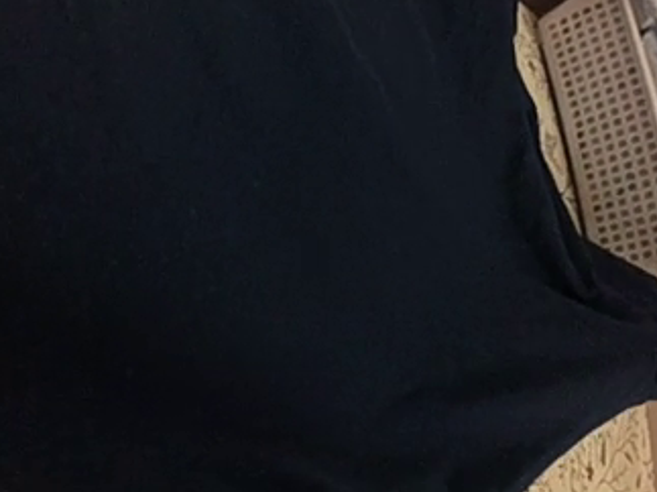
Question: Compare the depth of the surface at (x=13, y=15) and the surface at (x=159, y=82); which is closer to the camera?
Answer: The surface at (x=13, y=15).

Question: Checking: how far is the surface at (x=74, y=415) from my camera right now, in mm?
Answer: 174 millimeters.

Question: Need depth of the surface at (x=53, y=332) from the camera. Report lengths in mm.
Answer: 179 millimeters.

